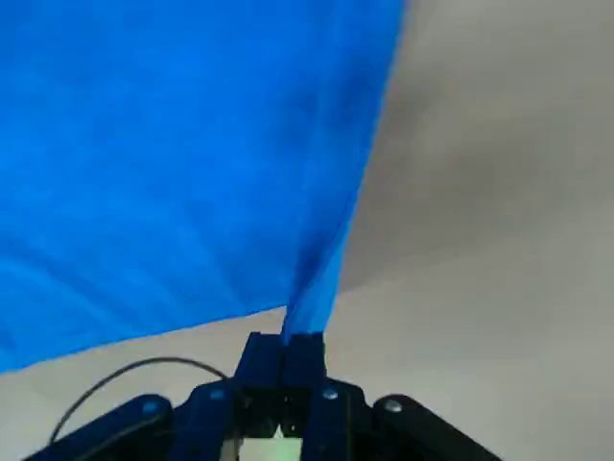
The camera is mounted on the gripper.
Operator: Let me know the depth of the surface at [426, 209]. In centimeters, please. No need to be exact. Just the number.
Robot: 26
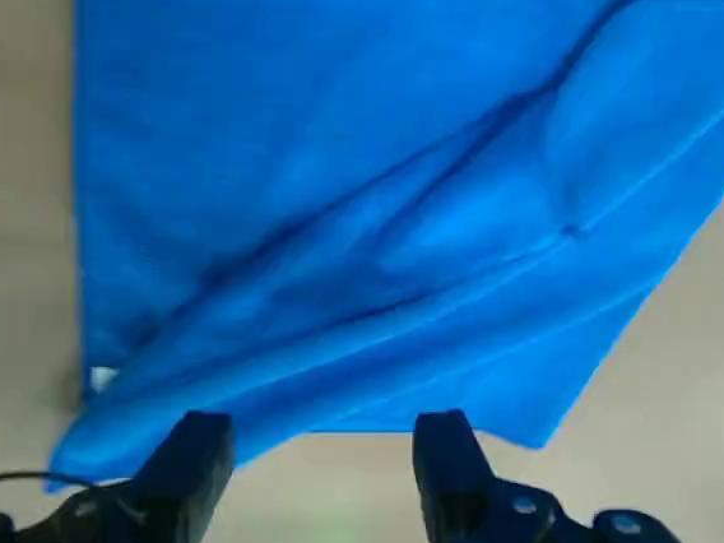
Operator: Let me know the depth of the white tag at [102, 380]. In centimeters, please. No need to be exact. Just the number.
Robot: 28
